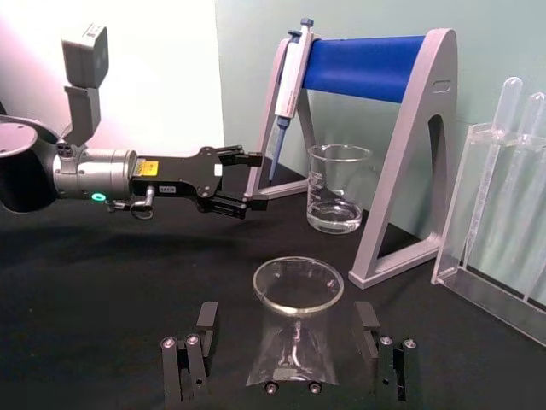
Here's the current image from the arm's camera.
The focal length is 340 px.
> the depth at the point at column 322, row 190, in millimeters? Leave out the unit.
488
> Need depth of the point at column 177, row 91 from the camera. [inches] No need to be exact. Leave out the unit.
39
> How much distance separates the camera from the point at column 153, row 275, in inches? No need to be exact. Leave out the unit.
16
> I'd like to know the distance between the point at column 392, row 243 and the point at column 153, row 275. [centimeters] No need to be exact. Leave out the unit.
33
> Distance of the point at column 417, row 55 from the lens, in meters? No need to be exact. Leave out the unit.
0.33
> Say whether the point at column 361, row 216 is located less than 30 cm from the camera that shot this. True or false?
False
